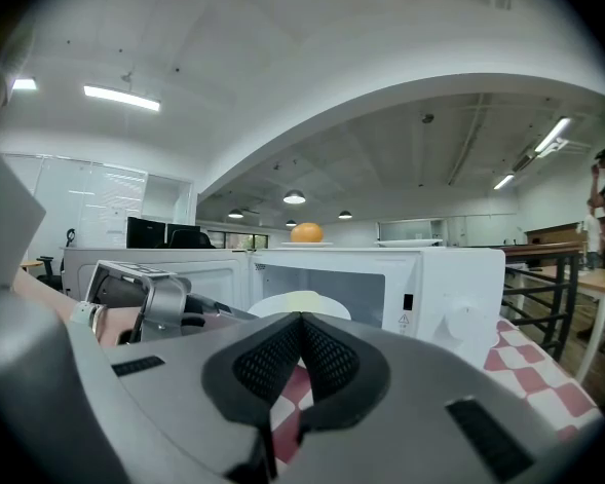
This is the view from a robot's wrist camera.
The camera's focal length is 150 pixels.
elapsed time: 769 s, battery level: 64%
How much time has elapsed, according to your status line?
769 s

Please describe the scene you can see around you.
My gripper is facing a white appliance with an orange, round object on top, above a red and white checkered cloth. Around it is a bright indoor room with white walls, dark monitors on the left, and tables on the right.

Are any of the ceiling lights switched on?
Yes, several of the ceiling lights are on.

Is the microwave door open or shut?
Open

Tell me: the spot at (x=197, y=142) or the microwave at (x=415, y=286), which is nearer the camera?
the microwave at (x=415, y=286)

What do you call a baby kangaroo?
A joey

